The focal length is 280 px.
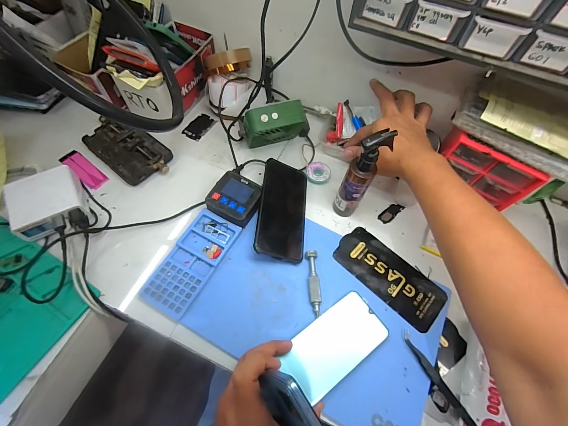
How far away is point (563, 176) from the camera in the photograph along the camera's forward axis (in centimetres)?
35.9

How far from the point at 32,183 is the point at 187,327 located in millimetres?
312

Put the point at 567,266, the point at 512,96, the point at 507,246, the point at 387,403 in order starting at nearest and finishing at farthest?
1. the point at 507,246
2. the point at 387,403
3. the point at 512,96
4. the point at 567,266

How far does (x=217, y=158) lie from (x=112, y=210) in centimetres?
19.1

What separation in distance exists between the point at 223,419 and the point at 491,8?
464mm

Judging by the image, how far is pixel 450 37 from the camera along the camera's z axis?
0.954 ft

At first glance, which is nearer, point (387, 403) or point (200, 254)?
point (387, 403)

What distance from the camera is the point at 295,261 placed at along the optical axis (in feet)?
1.319

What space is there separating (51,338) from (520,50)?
24.49 inches

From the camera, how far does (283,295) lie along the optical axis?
383 mm

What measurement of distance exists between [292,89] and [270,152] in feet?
0.508

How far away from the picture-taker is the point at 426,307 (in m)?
0.385

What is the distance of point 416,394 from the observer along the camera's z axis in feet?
1.095

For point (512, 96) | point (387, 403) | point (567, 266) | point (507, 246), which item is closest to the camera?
point (507, 246)

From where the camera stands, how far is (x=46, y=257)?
1.265 ft

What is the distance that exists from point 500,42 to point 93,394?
4.306ft

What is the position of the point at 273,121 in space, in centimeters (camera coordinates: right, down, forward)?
(-1.6, -14.4, 43.5)

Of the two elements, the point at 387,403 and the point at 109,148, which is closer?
the point at 387,403

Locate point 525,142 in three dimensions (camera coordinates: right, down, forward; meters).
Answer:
(0.316, -0.092, 0.360)

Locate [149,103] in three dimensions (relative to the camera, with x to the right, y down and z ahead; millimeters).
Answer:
(-238, -193, 488)

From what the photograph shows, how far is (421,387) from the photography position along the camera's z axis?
337 mm

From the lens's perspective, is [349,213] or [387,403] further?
[349,213]

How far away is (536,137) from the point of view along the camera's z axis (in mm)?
345
